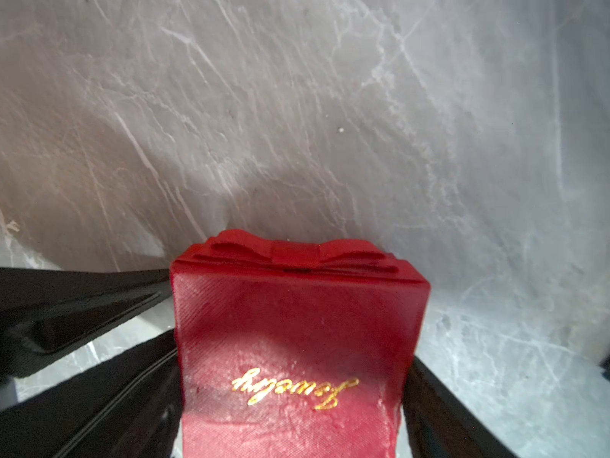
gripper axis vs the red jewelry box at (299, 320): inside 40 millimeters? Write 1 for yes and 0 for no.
1
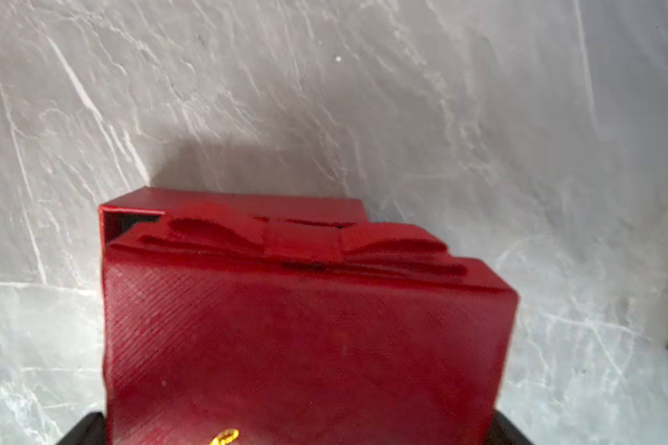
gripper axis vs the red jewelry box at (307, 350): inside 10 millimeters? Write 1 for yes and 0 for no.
0
